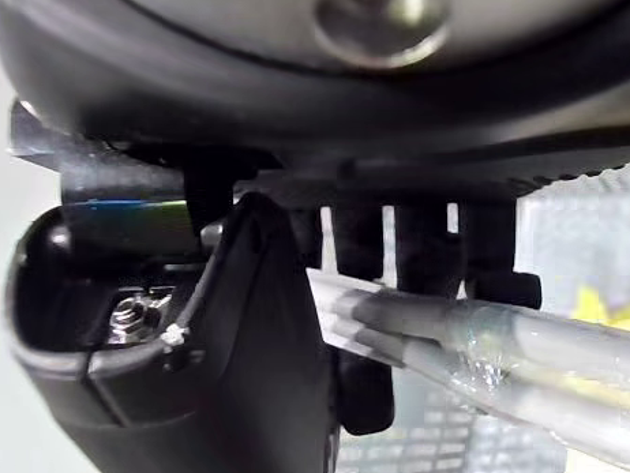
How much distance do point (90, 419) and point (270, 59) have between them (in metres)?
0.049

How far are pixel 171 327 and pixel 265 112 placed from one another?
0.028 m

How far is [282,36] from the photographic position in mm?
45

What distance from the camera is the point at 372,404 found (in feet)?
0.367

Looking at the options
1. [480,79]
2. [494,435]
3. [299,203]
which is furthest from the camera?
[494,435]

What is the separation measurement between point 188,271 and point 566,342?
65mm

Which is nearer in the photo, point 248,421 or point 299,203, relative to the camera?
point 248,421

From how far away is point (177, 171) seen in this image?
61mm

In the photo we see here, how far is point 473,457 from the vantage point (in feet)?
0.969

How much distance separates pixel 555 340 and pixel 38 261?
0.085 meters

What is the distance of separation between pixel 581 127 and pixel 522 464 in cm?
29.5

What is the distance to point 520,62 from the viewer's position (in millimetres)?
48

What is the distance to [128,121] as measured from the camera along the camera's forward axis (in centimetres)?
5.4

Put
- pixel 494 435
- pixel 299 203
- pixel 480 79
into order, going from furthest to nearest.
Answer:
pixel 494 435
pixel 299 203
pixel 480 79

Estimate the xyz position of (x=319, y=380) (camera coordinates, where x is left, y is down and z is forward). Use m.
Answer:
(-0.001, 0.028, 0.080)

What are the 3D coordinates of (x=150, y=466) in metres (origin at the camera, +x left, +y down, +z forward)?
(0.023, 0.033, 0.059)

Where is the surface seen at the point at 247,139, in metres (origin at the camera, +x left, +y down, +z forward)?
(0.009, -0.012, 0.054)

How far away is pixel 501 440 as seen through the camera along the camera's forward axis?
0.285 meters

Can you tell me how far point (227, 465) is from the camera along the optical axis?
0.200 ft

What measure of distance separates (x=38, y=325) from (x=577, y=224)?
315mm

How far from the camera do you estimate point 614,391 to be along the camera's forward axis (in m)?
0.062

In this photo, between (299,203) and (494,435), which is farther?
(494,435)
